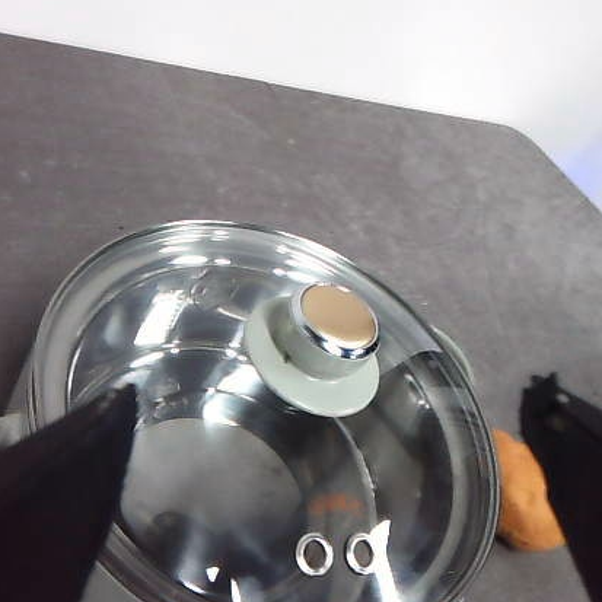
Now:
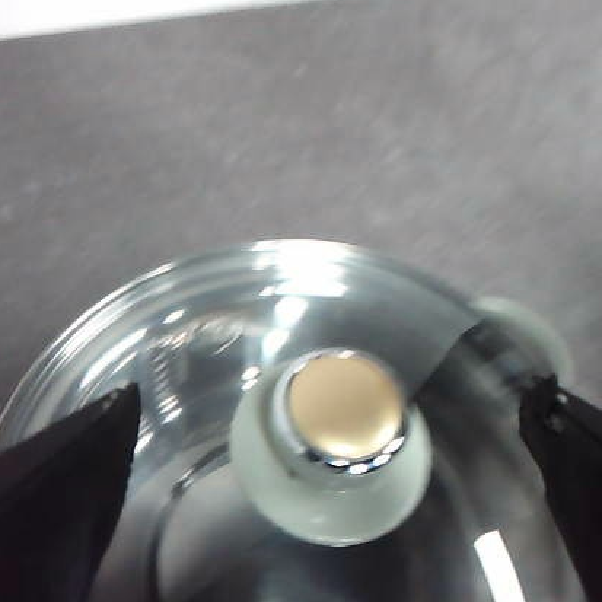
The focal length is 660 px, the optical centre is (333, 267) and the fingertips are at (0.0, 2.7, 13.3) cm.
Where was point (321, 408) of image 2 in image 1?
[322, 315]
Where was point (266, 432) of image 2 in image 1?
[273, 333]
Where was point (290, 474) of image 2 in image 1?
[285, 359]
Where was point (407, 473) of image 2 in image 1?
[363, 382]
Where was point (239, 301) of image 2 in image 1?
[245, 268]
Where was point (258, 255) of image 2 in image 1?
[267, 239]
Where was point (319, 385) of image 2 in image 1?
[324, 301]
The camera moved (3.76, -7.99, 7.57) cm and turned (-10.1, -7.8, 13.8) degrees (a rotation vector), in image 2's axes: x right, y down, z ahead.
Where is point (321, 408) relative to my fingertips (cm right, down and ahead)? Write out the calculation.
In image 1: (322, 315)
Lens distortion: small
Corrected for the turn = (322, 315) rotated by (10.1, 7.8, -13.8) degrees = (410, 190)
Shift in y = 190 - 408 = -218 px
Pixels from centre = 190 - 267 = -77 px
Depth = (focal length * move down - pixels from centre * move ahead) / shift = (660 * (-7.99) - (-77) * 7.57) / (-218) = (-5273.4 - (-582.89)) / (-218) = -4690.51 / (-218) = 21.5 cm
Right of the camera = (x - centre x) * depth / focal length = (321 - 333) * 21.5 / 660 = -0.4 cm
Down from the camera = (y - centre y) * depth / focal length = (408 - 267) * 21.5 / 660 = 4.6 cm
Offset = (right, down, depth) - fingertips = (-0.4, 4.6, 21.5) - (0.0, 2.7, 13.3) = (-0.4, 1.9, 8.2) cm
Would the fingertips close on that exact spot? no
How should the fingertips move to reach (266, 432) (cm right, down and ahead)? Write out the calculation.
In image 1: (273, 333)
Lens distortion: small
Corrected for the turn = (273, 333) rotated by (10.1, 7.8, -13.8) degrees = (366, 219)
Shift in y = 219 - 432 = -213 px
Pixels from centre = 219 - 267 = -48 px
Depth = (focal length * move down - pixels from centre * move ahead) / shift = (660 * (-7.99) - (-48) * 7.57) / (-213) = (-5273.4 - (-363.36)) / (-213) = -4910.04 / (-213) = 23.1 cm
Right of the camera = (x - centre x) * depth / focal length = (266 - 333) * 23.1 / 660 = -2.3 cm
Down from the camera = (y - centre y) * depth / focal length = (432 - 267) * 23.1 / 660 = 5.8 cm
Offset = (right, down, depth) - fingertips = (-2.3, 5.8, 23.1) - (0.0, 2.7, 13.3) = (-2.3, 3.1, 9.8) cm
Would the fingertips close on that exact spot? no
